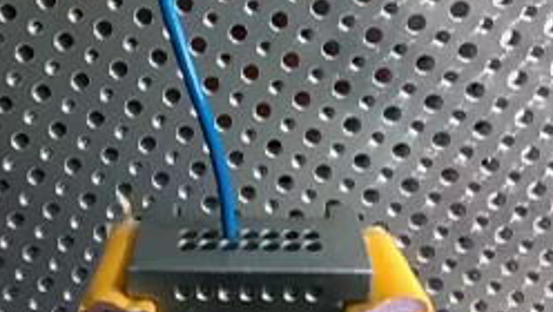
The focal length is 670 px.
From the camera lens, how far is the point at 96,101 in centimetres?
32.3

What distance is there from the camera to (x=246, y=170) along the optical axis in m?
0.34

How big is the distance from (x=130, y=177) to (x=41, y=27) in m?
0.08

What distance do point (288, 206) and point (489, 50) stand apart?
0.12 m

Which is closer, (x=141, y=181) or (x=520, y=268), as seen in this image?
(x=141, y=181)

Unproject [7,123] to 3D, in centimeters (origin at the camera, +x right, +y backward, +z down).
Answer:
(-13.3, -32.5, -1.6)

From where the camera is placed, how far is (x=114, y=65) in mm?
322

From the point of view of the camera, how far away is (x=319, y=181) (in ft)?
1.12

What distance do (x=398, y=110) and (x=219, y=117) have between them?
0.09m

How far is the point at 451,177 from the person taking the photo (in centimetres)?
34.8

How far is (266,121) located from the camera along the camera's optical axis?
1.083ft

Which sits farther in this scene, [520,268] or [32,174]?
[520,268]

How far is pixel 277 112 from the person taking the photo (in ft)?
1.08

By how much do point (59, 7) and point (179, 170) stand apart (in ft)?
0.32

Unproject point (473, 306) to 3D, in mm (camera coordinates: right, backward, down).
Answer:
(108, -377, 83)

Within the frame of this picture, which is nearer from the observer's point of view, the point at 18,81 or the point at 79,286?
the point at 18,81

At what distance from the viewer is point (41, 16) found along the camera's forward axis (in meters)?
0.31
